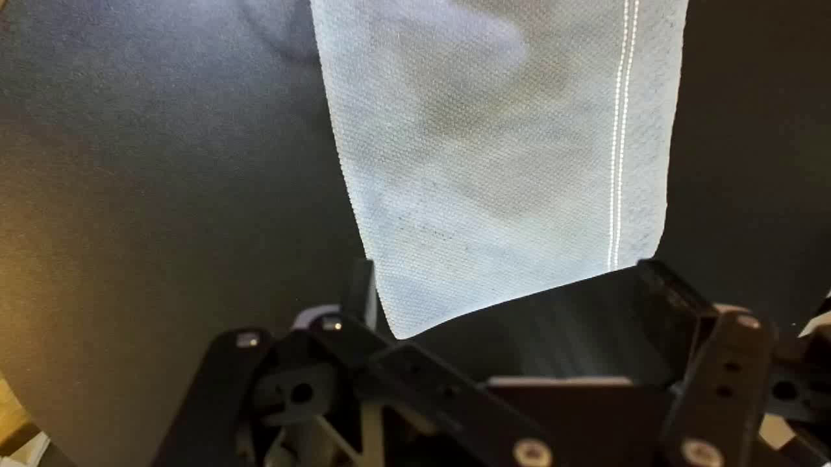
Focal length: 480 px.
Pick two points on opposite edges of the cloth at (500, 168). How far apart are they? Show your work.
Actual span ≈ 34.5 cm
Endpoints: (342, 168), (667, 168)
Span in pixels = 667 − 342 = 325 px
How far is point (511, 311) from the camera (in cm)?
57.6
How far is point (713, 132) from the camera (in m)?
0.505
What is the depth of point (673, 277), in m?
0.143
